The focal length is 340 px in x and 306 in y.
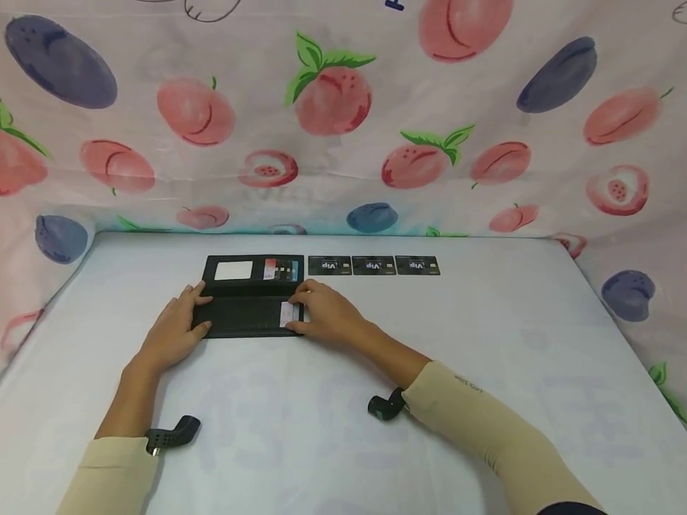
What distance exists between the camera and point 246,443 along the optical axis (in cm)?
45.6

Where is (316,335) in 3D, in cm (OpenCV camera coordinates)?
(-4.1, 13.2, 52.4)

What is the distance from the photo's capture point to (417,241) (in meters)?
0.747

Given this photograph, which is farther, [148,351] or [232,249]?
[232,249]

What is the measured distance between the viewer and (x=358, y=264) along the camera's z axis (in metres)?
0.680

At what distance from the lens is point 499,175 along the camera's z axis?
610mm

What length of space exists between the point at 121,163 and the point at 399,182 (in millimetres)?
429

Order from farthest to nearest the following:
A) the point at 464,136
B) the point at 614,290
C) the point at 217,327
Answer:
1. the point at 614,290
2. the point at 217,327
3. the point at 464,136

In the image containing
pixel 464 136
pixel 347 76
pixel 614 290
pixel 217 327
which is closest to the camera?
pixel 347 76

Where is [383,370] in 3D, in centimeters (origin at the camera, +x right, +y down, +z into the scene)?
(5.6, 17.3, 47.5)

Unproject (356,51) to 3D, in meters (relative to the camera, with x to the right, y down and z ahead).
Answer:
(0.016, -0.275, 0.413)

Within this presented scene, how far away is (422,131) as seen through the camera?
0.503 metres

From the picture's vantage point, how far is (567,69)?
0.451m

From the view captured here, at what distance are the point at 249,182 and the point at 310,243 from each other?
0.649ft

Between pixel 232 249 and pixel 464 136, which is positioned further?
pixel 232 249

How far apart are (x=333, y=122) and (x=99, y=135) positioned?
1.054 feet

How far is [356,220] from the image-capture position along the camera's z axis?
27.08 inches

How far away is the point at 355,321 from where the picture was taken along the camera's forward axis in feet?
1.663

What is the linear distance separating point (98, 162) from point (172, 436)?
43.5 centimetres

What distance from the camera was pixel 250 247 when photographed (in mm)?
696

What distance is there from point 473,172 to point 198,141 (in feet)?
1.453

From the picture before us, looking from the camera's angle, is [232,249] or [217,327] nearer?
[217,327]

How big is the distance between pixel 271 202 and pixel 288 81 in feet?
0.843
